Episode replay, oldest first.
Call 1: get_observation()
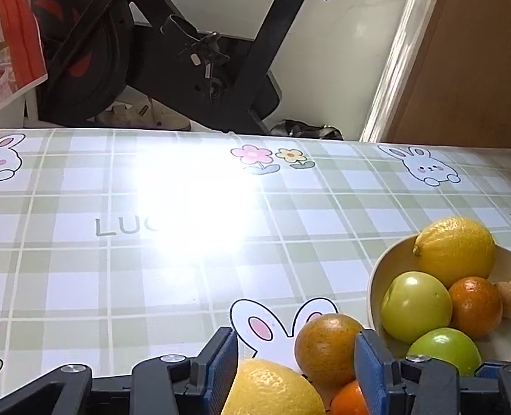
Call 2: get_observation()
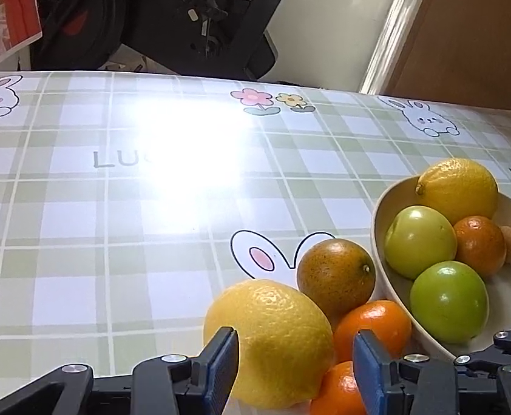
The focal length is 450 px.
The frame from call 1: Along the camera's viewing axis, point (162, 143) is 42.1 cm out.
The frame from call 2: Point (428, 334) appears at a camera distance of 21.7 cm.
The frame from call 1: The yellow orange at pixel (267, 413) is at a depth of 17.8 cm.
